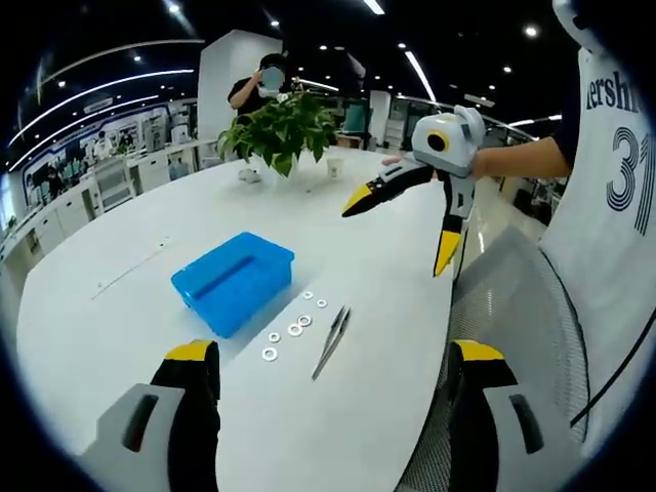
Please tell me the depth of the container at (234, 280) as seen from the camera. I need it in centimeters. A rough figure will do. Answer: Maybe 34 centimeters.
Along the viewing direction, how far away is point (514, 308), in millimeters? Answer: Roughly 215 millimeters.
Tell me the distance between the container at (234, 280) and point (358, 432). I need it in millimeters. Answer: That's roughly 294 millimeters.
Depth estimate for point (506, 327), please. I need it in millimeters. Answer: That's 209 millimeters.
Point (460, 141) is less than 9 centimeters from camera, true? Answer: No.
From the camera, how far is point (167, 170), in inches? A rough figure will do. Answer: Point (167, 170) sits about 76 inches away.
